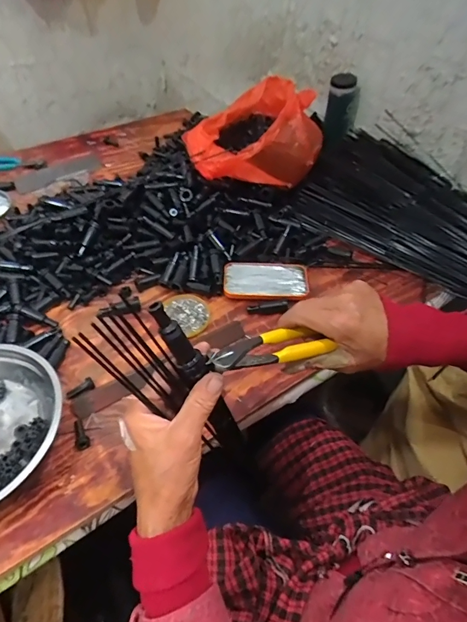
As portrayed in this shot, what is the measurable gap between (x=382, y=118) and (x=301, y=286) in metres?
0.491

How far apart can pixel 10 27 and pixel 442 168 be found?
166.5 centimetres

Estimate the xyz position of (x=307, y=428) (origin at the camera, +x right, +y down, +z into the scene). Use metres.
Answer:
(0.125, 0.200, 0.670)

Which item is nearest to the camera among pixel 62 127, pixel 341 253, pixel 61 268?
pixel 61 268

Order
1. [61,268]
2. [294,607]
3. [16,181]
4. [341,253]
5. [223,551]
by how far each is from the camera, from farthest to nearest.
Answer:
[16,181], [341,253], [61,268], [223,551], [294,607]

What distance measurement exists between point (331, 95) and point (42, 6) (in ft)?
4.189

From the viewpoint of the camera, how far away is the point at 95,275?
26.87 inches

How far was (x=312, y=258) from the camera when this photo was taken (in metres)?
0.734

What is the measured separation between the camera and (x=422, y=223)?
2.517ft

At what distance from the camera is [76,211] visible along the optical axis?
71.9 centimetres

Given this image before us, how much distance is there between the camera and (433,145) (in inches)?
33.40

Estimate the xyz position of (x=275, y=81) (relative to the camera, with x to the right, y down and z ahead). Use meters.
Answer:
(0.097, -0.532, 0.913)

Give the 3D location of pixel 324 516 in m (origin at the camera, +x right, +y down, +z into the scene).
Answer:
(0.139, 0.314, 0.600)

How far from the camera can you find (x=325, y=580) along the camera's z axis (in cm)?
45.6

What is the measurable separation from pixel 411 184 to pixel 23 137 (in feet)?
5.327

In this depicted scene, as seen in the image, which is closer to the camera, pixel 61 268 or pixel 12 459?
pixel 12 459

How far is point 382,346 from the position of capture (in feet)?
1.209

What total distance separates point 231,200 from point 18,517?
607mm

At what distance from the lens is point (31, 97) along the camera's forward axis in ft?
5.586

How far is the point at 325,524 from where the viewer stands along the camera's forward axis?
1.958ft

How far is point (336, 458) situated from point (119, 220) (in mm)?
559

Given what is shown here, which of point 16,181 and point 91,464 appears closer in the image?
point 91,464
